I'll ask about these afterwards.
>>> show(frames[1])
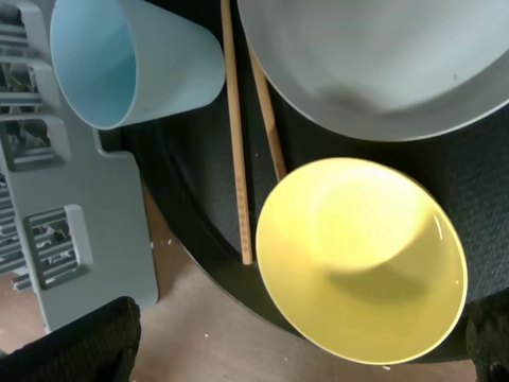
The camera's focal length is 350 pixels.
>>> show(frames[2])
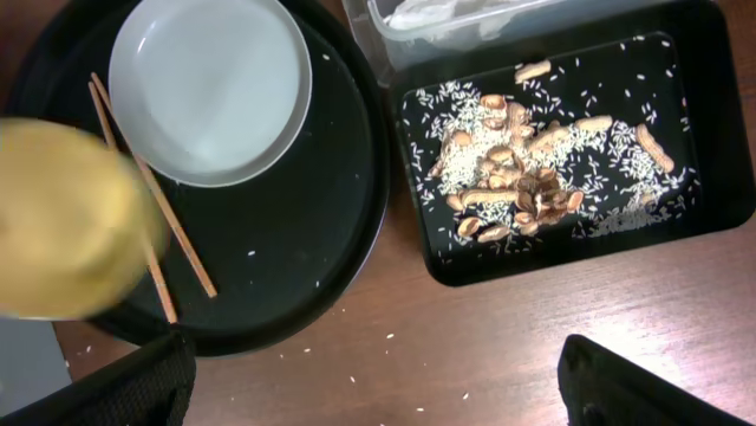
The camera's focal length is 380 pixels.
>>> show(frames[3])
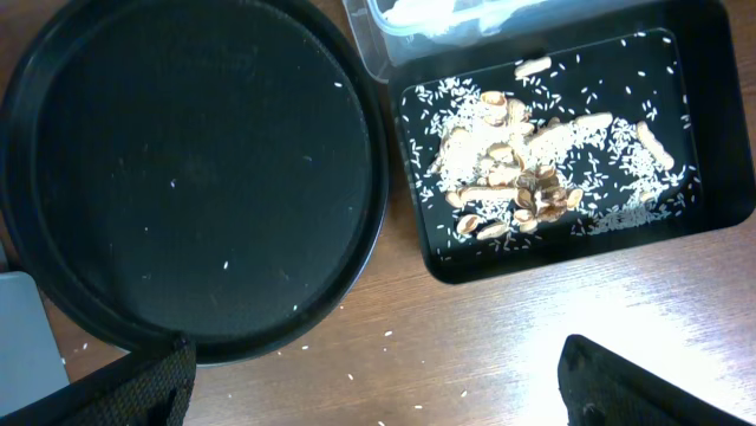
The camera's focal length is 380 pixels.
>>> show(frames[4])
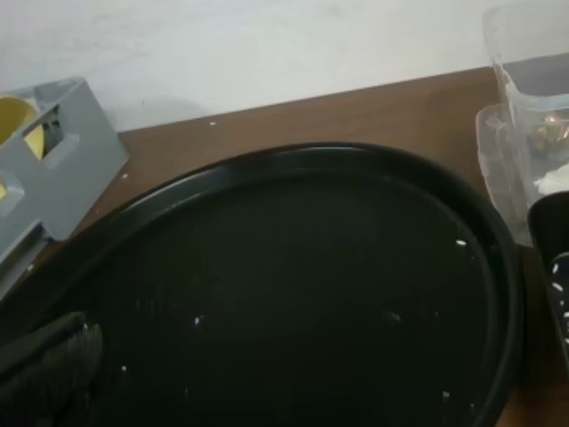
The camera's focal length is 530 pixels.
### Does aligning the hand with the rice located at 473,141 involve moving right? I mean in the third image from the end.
Yes

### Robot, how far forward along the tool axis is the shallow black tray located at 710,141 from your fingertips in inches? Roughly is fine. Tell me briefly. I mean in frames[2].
10 inches from the fingertips.

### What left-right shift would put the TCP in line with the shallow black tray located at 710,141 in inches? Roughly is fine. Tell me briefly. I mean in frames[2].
Something like 11 inches to the right.

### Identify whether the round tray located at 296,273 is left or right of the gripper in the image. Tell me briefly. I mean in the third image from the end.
Left, as far as I can tell.

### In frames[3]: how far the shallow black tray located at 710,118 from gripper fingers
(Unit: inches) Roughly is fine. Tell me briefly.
Looks like 15 inches.

